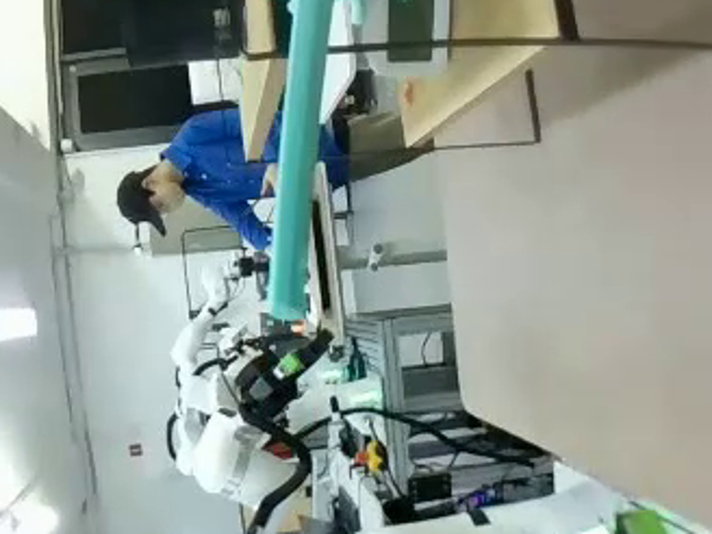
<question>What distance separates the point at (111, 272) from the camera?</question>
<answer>approximately 585.8 cm</answer>
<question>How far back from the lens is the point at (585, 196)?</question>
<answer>approximately 78.5 cm</answer>
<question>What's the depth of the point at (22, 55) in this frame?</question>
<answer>approximately 531.4 cm</answer>
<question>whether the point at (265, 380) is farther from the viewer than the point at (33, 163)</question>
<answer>nope</answer>
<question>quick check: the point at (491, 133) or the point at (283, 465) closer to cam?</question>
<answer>the point at (491, 133)</answer>
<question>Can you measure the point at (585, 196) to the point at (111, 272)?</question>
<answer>approximately 549.3 cm</answer>
